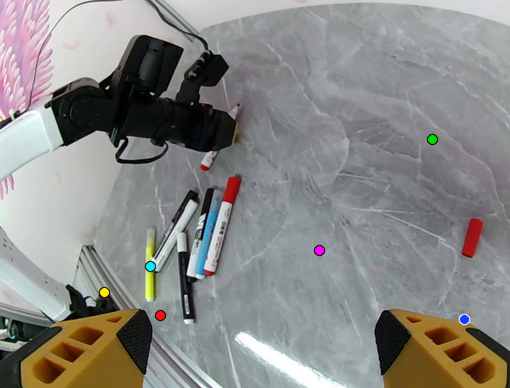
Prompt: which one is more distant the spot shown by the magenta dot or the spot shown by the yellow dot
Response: The spot shown by the yellow dot.

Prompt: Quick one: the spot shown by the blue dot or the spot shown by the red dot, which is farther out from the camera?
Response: The spot shown by the red dot.

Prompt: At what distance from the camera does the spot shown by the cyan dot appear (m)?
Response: 0.433 m.

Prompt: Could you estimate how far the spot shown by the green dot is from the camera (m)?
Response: 0.267 m.

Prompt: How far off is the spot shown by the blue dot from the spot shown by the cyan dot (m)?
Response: 0.471 m.

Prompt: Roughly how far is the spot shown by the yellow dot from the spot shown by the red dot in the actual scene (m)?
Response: 0.208 m.

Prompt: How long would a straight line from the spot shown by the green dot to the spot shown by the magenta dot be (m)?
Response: 0.193 m.

